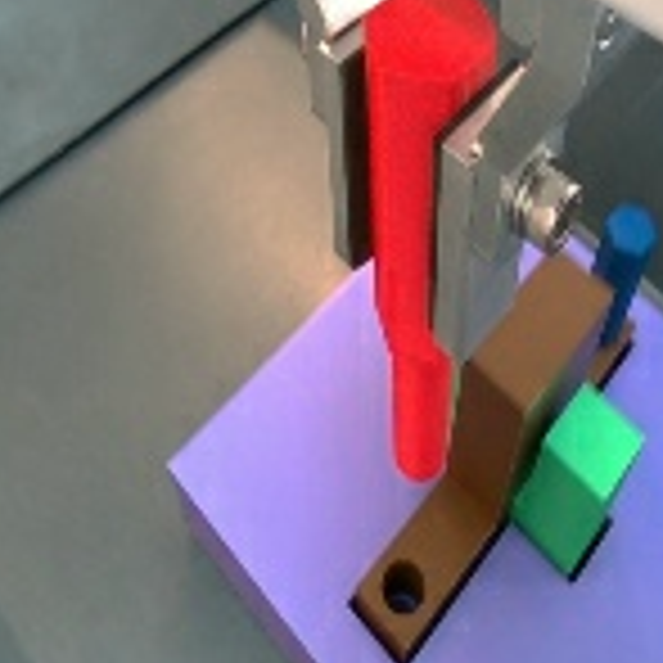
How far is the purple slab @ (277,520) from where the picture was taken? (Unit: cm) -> 32.2 centimeters
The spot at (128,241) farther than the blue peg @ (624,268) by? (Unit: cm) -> 16.2 centimeters
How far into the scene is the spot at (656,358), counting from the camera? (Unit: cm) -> 35.7 centimeters
